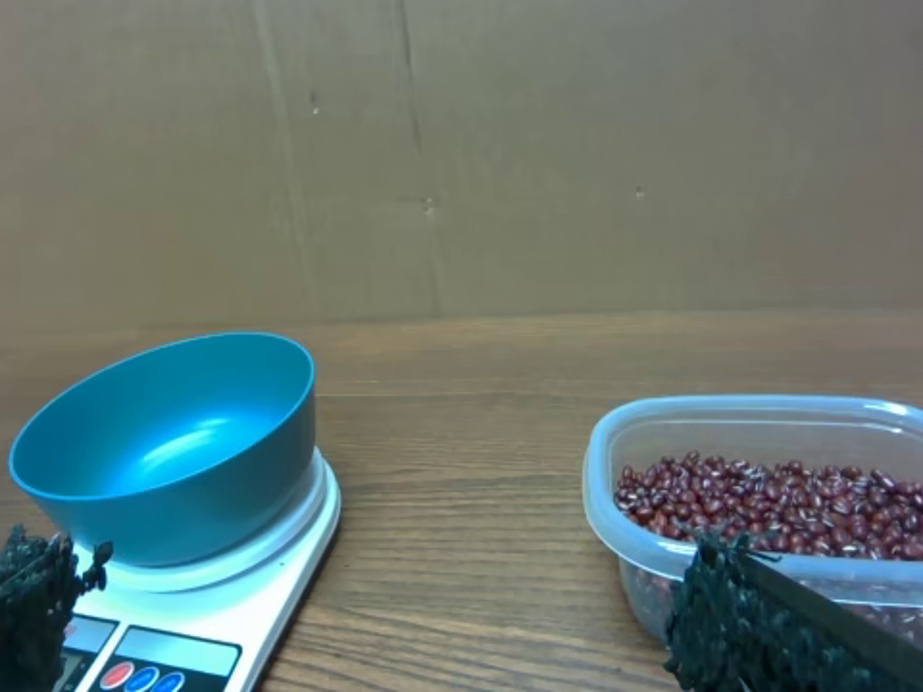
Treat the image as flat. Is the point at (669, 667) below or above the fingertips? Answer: below
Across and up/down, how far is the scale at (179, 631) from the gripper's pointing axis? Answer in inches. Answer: left 4.0 inches, down 7.2 inches
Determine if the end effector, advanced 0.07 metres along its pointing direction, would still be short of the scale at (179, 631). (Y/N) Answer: Y
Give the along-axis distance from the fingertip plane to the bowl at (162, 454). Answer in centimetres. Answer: about 27.0 centimetres
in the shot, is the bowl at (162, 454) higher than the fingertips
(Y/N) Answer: Y
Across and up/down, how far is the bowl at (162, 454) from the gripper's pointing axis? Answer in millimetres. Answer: left 148 millimetres, down 166 millimetres
